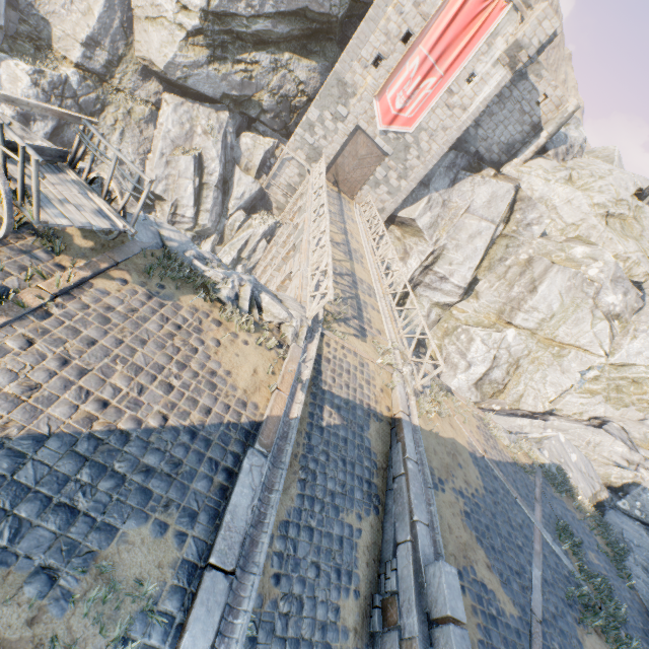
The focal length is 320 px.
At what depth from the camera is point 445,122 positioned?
21.7m

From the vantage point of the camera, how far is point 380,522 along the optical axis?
7.00 meters

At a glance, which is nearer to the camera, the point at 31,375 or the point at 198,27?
the point at 31,375

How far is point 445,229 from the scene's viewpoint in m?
25.5

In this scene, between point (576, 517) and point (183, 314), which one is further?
point (576, 517)

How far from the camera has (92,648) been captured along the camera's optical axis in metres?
2.97

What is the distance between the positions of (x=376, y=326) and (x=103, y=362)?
28.5 ft

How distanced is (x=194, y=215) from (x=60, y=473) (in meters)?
21.1

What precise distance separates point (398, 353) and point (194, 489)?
8.14 metres

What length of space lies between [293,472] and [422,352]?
69.3 feet

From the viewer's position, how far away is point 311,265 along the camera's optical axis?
10914 millimetres

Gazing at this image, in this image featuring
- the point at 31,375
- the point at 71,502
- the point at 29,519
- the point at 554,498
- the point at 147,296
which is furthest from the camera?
the point at 554,498

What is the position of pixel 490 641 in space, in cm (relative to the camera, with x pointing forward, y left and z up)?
(586, -299, -572)

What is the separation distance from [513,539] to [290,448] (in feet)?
23.1

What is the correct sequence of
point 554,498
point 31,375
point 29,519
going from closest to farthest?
point 29,519 → point 31,375 → point 554,498

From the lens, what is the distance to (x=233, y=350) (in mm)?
6590

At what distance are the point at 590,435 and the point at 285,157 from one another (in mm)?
25162

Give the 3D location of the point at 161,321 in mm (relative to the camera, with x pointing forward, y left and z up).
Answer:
(5918, 2968, 46)

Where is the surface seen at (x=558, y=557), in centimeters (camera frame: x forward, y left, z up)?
(930, -670, -667)

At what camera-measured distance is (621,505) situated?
47.7 ft

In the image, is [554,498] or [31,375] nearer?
[31,375]

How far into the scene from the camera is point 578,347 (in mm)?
21031

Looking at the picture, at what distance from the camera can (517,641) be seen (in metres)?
6.26
